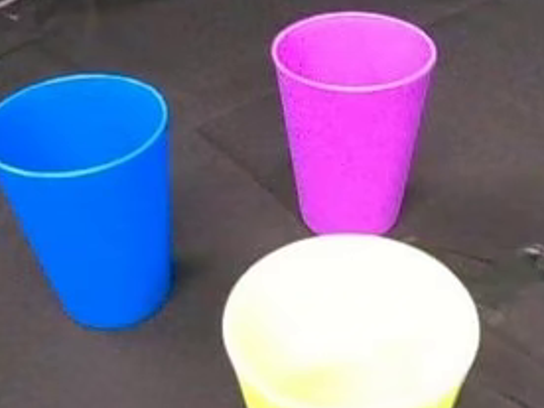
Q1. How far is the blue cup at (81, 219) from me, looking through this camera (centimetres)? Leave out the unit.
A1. 26.1

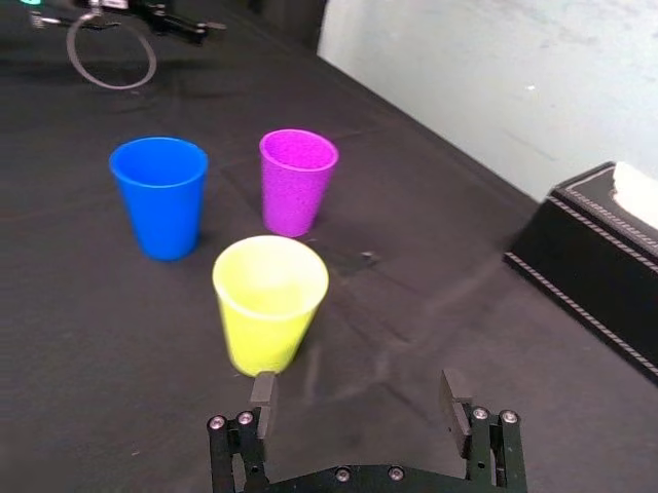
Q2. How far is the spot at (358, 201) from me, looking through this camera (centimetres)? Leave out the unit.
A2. 44.2

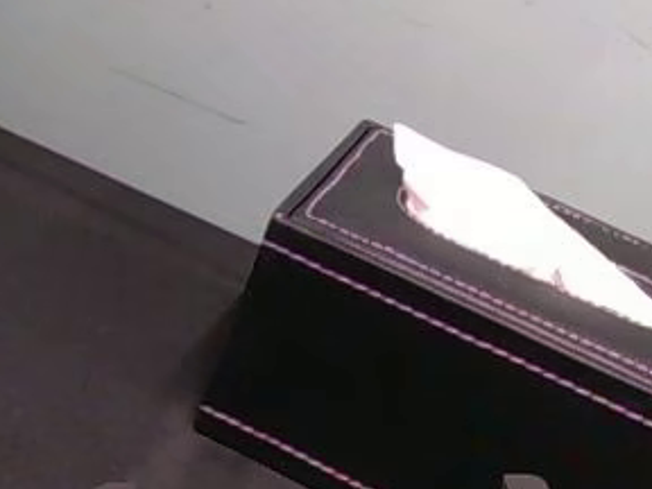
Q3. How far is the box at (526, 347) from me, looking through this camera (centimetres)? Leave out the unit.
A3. 28.0

